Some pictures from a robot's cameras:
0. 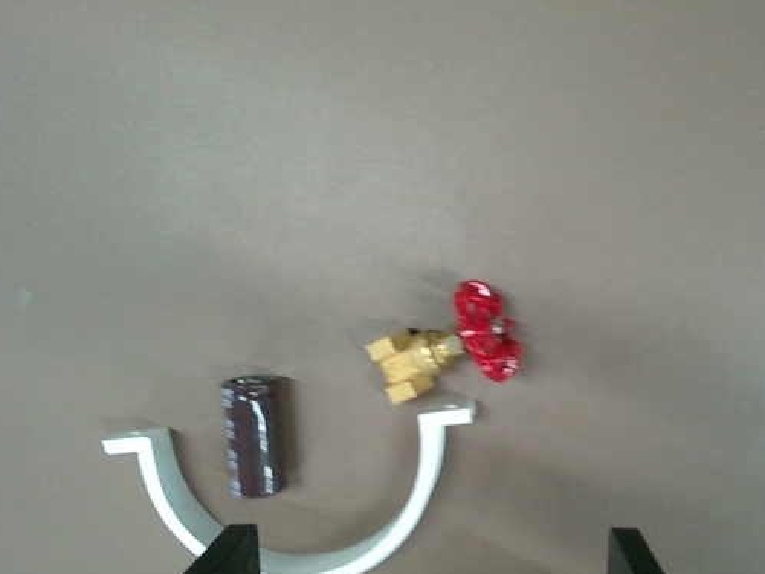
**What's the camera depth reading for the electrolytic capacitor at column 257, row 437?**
Its depth is about 30.6cm.

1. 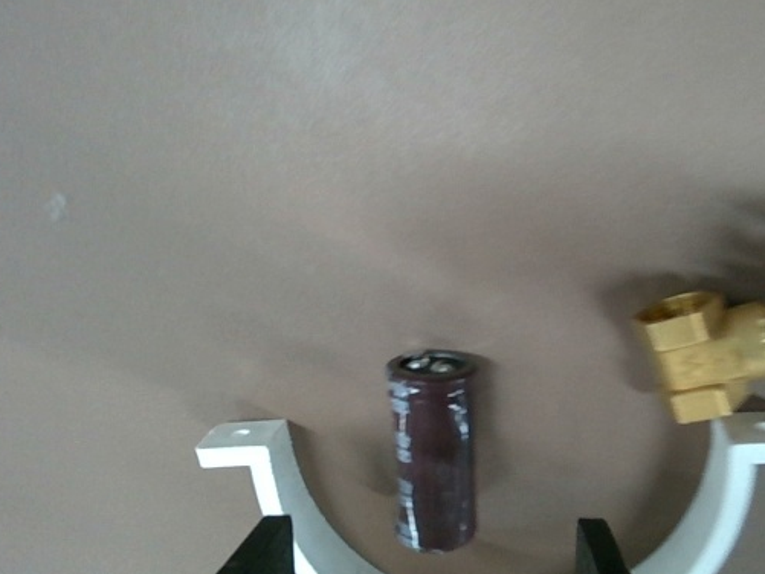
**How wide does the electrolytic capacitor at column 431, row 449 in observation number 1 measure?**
It measures about 2.5cm.

